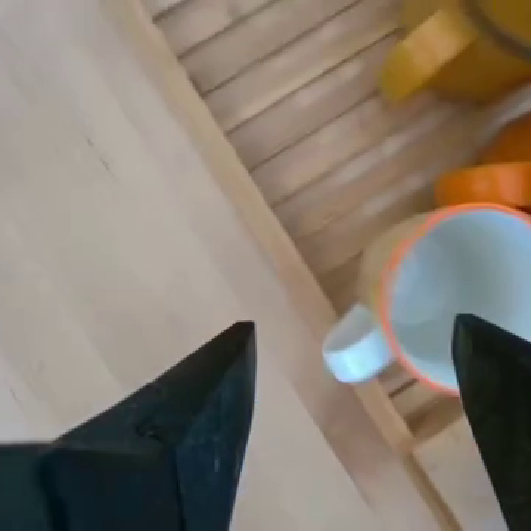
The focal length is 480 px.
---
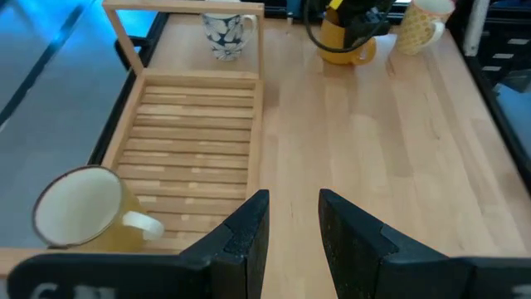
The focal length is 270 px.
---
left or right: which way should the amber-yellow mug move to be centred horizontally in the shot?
right
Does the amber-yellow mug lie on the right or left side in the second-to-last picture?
right
